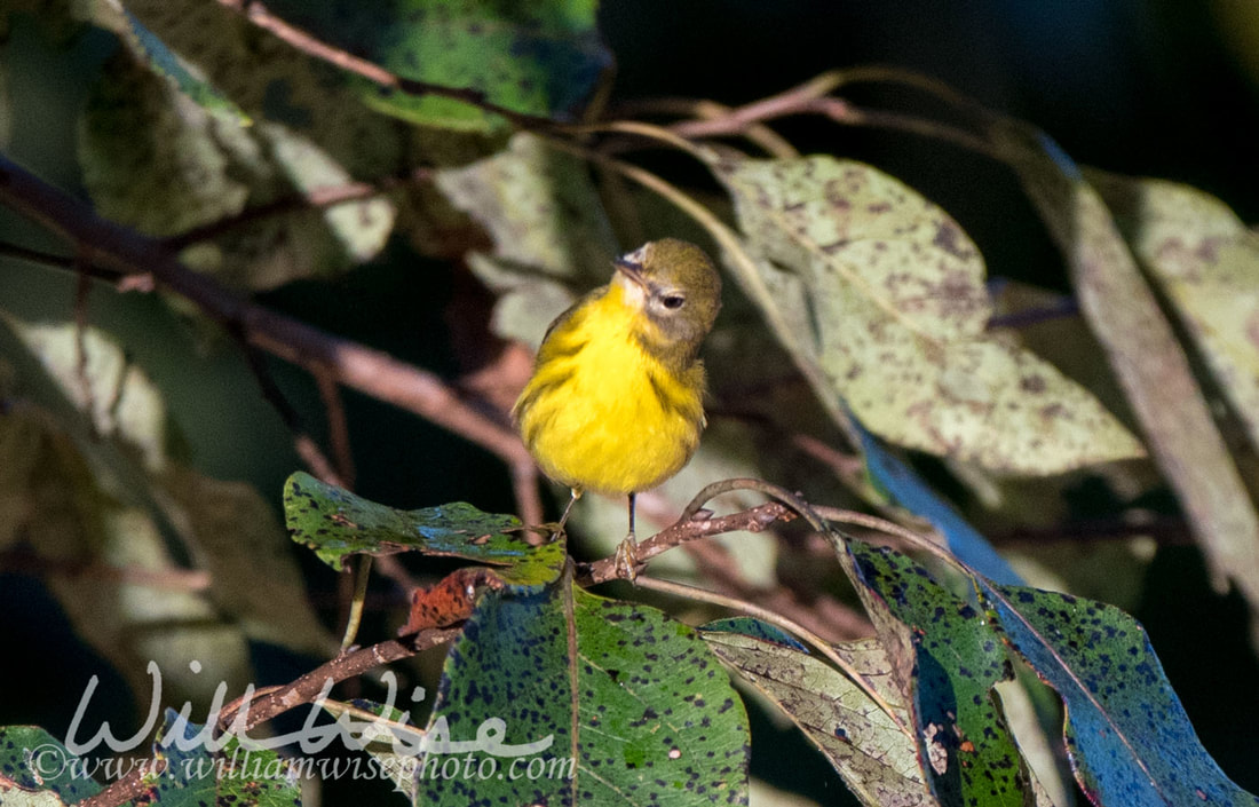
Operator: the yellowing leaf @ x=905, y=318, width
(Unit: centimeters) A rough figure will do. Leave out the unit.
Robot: 5
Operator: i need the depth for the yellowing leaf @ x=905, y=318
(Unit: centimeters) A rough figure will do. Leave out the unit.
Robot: 44
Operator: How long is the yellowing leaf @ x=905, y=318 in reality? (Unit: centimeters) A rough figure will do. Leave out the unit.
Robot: 12
